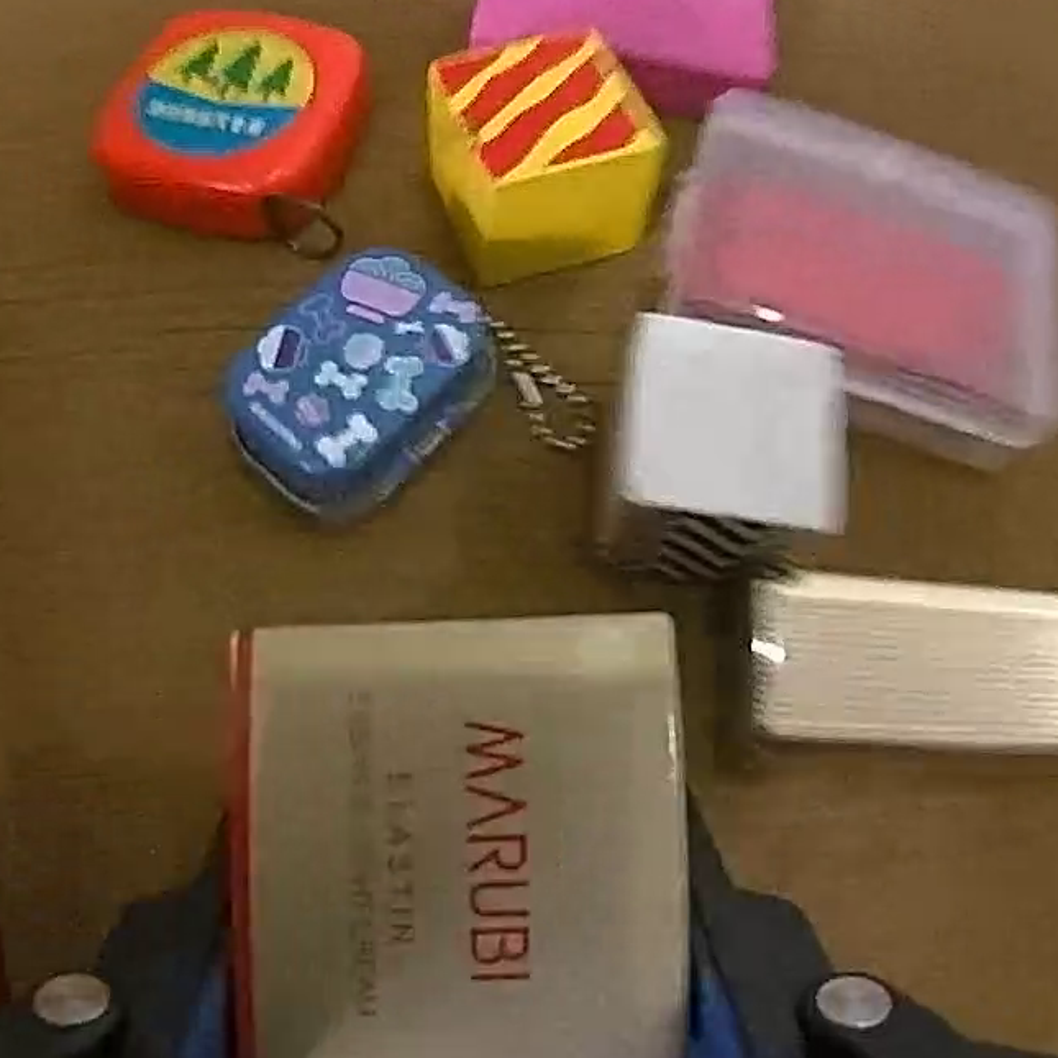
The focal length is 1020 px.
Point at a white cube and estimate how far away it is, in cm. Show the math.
Pixel: (734, 432)
Opposite edges: (710, 575), (752, 330)
Size in the image = sqrt((752 - 710)**2 + (575 - 330)**2) = 249 px
Real size ~ 3.8 cm
Distance from the camera = focal length * real size / size in the image = 1020 * 3.8 / 249 = 15.6 cm
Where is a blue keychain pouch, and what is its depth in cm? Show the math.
Pixel: (356, 383)
Opposite edges: (259, 479), (458, 288)
Size in the image = sqrt((458 - 259)**2 + (479 - 288)**2) = 276 px
Real size ~ 4.3 cm
Distance from the camera = focal length * real size / size in the image = 1020 * 4.3 / 276 = 15.9 cm
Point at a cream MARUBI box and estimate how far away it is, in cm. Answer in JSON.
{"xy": [463, 850], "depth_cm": 9.3}
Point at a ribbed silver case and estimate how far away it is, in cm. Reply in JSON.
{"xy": [980, 686], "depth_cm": 13.9}
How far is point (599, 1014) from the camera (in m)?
0.087
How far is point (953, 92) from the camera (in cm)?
20.6
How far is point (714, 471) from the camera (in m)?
0.140
